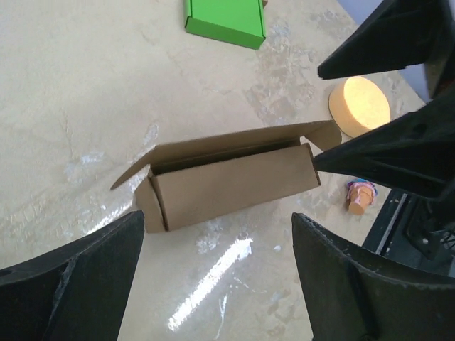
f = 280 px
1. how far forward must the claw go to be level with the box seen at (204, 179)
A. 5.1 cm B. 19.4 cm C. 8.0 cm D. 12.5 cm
C
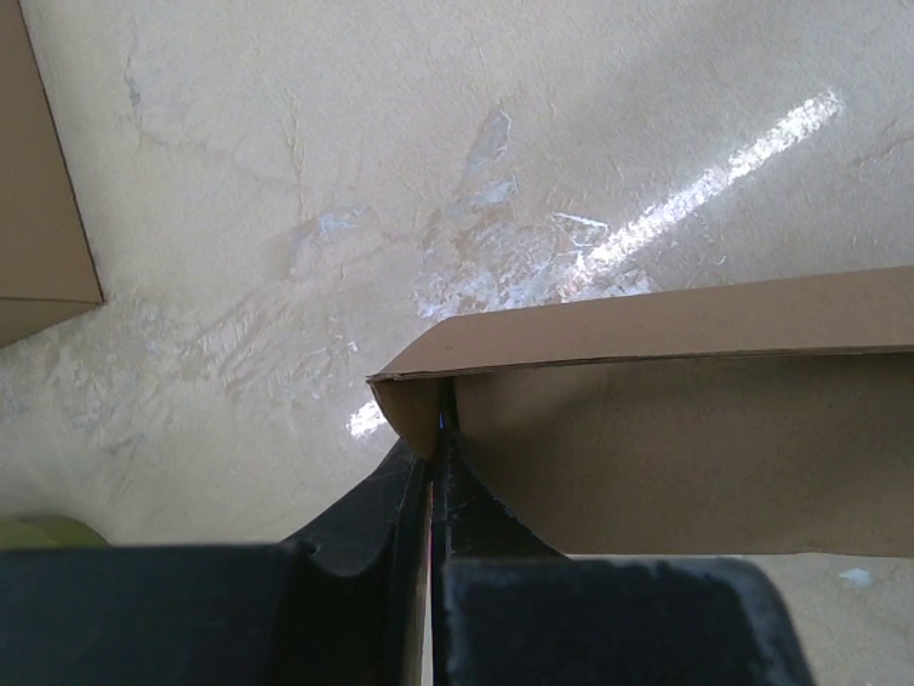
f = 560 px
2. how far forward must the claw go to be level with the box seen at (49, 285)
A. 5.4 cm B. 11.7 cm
B
